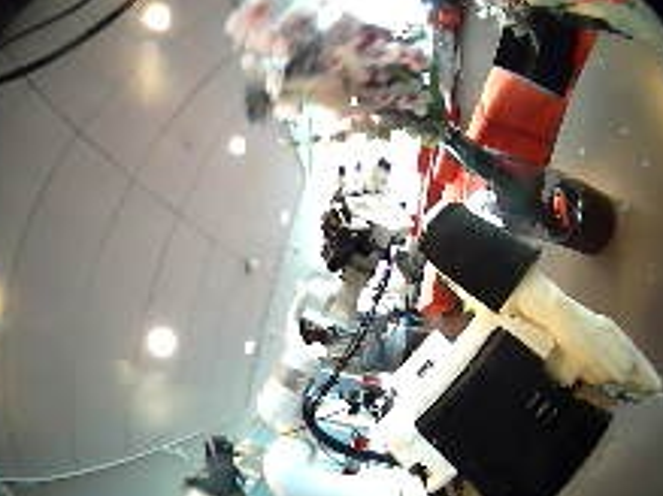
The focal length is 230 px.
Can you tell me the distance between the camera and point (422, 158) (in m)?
4.41

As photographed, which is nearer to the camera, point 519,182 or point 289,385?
point 519,182

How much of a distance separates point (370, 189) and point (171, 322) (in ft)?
8.08

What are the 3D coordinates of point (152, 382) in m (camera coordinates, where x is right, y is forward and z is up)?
(-1.827, 1.663, -1.284)

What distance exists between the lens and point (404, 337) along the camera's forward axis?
1396mm

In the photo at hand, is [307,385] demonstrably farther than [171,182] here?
No

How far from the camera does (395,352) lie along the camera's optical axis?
4.535ft

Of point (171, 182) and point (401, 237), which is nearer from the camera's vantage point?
point (401, 237)

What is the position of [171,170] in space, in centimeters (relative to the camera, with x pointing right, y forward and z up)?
(-148.9, 184.4, 76.8)

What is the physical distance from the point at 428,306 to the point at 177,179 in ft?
10.85

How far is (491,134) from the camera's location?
1172mm

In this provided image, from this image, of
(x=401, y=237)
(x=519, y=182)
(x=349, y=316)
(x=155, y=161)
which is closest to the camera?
(x=519, y=182)

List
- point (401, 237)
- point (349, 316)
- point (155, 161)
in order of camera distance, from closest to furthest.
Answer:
point (401, 237) < point (349, 316) < point (155, 161)

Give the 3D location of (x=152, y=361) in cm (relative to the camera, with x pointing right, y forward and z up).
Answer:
(-178.7, 170.8, -105.4)

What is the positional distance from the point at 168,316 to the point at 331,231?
2.36 m

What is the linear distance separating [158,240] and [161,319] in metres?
0.78

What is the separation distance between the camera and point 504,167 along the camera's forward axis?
0.882 feet

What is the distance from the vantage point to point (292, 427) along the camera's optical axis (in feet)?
1.39

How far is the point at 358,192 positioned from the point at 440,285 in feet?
8.77

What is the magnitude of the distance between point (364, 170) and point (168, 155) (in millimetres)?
2187

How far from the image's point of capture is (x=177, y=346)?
79.89 inches

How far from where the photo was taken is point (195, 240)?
2.26m

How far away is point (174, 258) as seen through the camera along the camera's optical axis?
6.573ft
